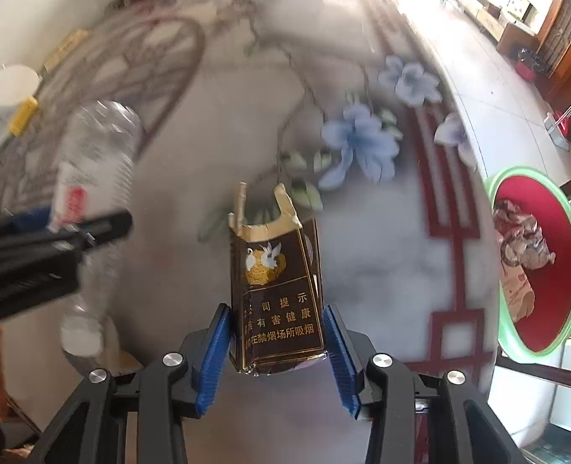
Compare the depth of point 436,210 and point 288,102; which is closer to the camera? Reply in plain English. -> Point 436,210 is nearer.
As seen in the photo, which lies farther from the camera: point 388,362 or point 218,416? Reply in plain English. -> Point 218,416 sits farther back.
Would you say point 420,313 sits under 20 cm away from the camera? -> Yes.
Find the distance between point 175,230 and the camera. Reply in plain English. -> Somewhere near 15.8 cm.
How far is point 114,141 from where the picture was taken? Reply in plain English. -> It's roughly 12.9 cm from the lens.
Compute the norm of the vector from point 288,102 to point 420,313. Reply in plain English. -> Somewhere around 16.9 cm.
